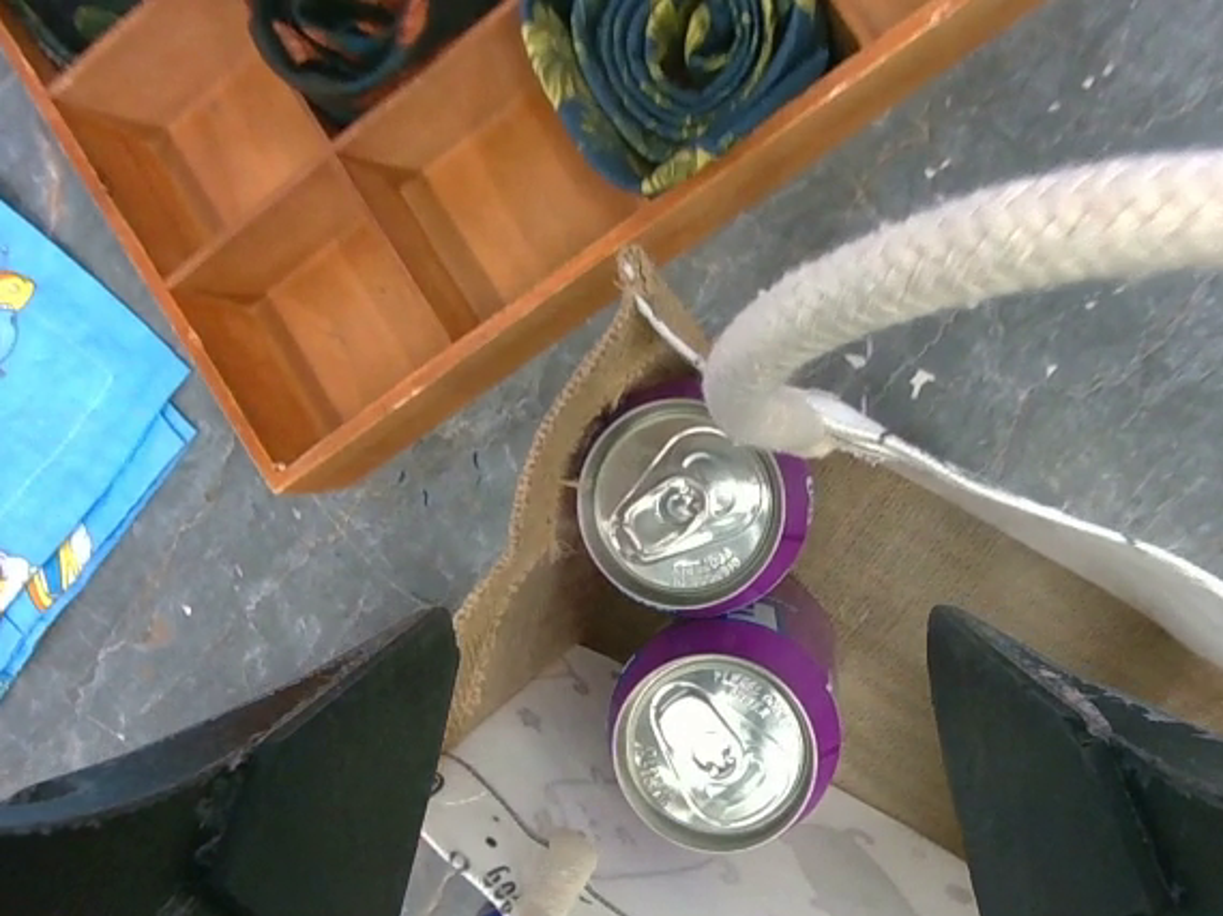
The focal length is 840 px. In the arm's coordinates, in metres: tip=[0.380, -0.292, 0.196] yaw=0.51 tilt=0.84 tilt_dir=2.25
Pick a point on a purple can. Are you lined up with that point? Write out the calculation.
Purple can: at (726, 734)
Going straight down, the gripper lands at: (737, 574)
Offset right in the picture: about -0.003 m
Offset up in the picture: about -0.042 m
Picture right, in the arm's axes = (cos(yaw), sin(yaw)) = (cos(0.51), sin(0.51)) = (0.873, 0.488)
Picture up, in the arm's axes = (-sin(yaw), cos(yaw)) = (-0.488, 0.873)
Move = offset right * picture right + offset up * picture up = -0.003 * (0.873, 0.488) + (-0.042) * (-0.488, 0.873) = (0.018, -0.038) m
Goal = tip + move = (0.380, -0.292) + (0.018, -0.038) = (0.398, -0.330) m
Distance to move = sqrt(0.018^2 + (-0.038)^2) = 0.042 m
Lined up (within 0.02 m)? 0.042 >= 0.02, so no
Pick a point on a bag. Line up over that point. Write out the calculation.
Bag: at (897, 548)
Going straight down, the gripper lands at: (737, 574)
Offset right in the picture: about 0.045 m
Offset up in the picture: about -0.003 m
Picture right, in the arm's axes = (cos(yaw), sin(yaw)) = (cos(0.51), sin(0.51)) = (0.873, 0.488)
Picture up, in the arm's axes = (-sin(yaw), cos(yaw)) = (-0.488, 0.873)
Move = offset right * picture right + offset up * picture up = 0.045 * (0.873, 0.488) + (-0.003) * (-0.488, 0.873) = (0.041, 0.019) m
Goal = tip + move = (0.380, -0.292) + (0.041, 0.019) = (0.421, -0.273) m
Distance to move = sqrt(0.041^2 + 0.019^2) = 0.045 m
Lined up before moving (within 0.02 m)? 0.045 >= 0.02, so no
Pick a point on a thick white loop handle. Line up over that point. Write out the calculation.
Thick white loop handle: at (1209, 209)
Going straight down, the gripper lands at: (737, 574)
Offset right in the picture: about 0.057 m
Offset up in the picture: about 0.047 m
Picture right, in the arm's axes = (cos(yaw), sin(yaw)) = (cos(0.51), sin(0.51)) = (0.873, 0.488)
Picture up, in the arm's axes = (-sin(yaw), cos(yaw)) = (-0.488, 0.873)
Move = offset right * picture right + offset up * picture up = 0.057 * (0.873, 0.488) + 0.047 * (-0.488, 0.873) = (0.027, 0.069) m
Goal = tip + move = (0.380, -0.292) + (0.027, 0.069) = (0.407, -0.223) m
Distance to move = sqrt(0.027^2 + 0.069^2) = 0.074 m
Lined up before moving (within 0.02 m)? 0.074 >= 0.02, so no
